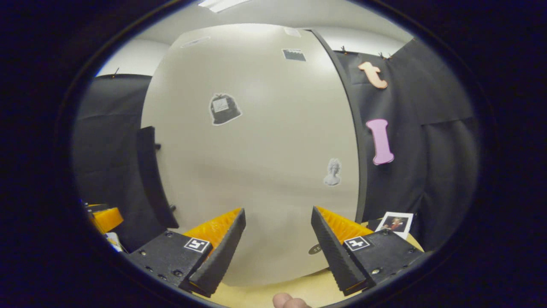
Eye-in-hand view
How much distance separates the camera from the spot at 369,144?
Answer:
Around 67.4 cm.
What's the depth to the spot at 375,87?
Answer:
Around 63.0 cm.
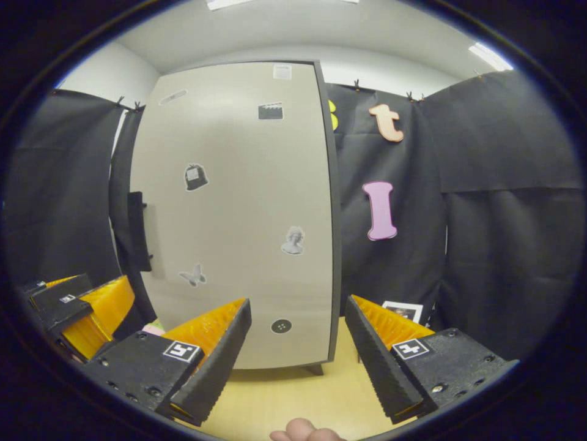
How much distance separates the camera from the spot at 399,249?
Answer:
Around 86.3 cm.
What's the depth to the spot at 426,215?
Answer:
Around 85.6 cm.
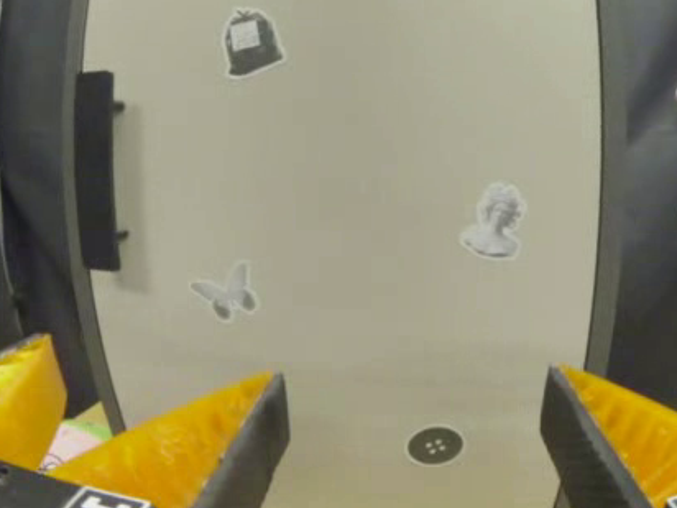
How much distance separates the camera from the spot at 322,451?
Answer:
Around 33.1 cm.
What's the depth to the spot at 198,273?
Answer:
Around 30.6 cm.
